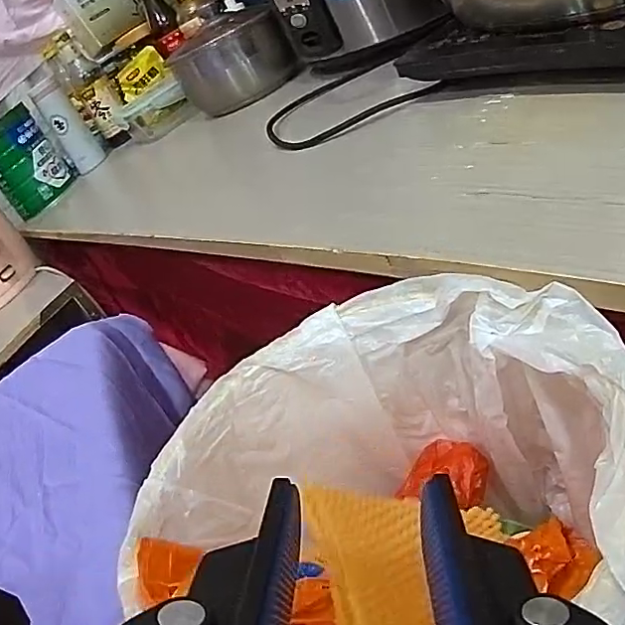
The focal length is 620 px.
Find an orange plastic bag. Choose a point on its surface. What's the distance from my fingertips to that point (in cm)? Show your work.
Where the fingertips would meet: pixel (364, 517), depth ≈ 12.9 cm
Orange plastic bag: pixel (445, 457), depth ≈ 37.7 cm
Forward = object depth - fingertip depth = 37.7 - 12.9 = 24.8 cm
Right of the fingertips ≈ 5.2 cm
Down from the fingertips ≈ 3.2 cm
Total distance = √(forward² + right² + down²) = √(24.8² + 5.2² + 3.2²) = 25.5 cm
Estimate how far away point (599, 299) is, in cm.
26.8
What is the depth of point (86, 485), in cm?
38.1
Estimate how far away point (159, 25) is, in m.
1.016
